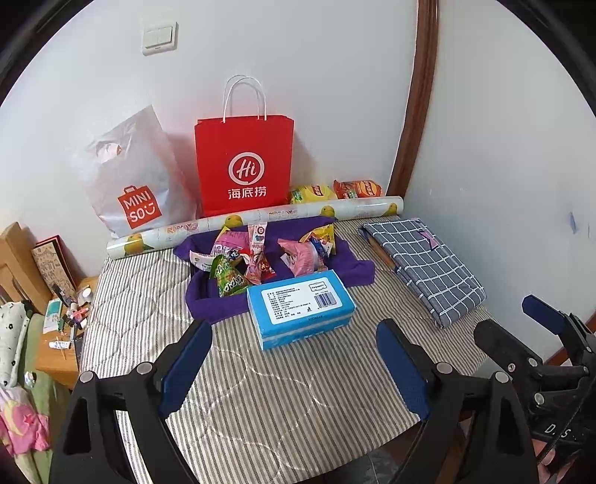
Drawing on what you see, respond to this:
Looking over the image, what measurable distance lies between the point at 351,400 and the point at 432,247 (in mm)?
470

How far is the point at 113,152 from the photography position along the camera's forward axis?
12.11 inches

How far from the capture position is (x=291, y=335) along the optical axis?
335 mm

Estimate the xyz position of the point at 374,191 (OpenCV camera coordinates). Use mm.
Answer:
(276, -230, 728)

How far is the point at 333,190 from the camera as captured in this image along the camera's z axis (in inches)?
29.76

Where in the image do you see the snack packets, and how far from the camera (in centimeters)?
[258, 255], 41.1 centimeters

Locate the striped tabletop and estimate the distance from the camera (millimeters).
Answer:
(261, 391), 286 millimeters

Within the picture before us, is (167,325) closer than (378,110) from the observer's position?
Yes

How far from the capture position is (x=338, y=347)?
0.349m

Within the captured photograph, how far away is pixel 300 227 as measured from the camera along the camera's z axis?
0.567m

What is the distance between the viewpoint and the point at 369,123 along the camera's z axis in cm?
63.1

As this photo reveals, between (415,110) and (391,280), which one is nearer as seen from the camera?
(391,280)

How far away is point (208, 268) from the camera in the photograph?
16.49 inches

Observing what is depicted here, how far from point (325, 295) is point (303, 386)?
14.5 centimetres

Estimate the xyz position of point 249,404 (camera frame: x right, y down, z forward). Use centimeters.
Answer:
(-6.2, 20.4, 26.9)

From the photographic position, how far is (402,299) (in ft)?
1.445

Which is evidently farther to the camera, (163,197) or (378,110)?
(378,110)

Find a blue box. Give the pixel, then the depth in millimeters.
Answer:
[300, 307], 338 millimeters

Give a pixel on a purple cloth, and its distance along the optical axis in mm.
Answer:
(354,266), 454 mm

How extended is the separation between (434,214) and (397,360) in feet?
2.572

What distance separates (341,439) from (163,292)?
1.343 ft
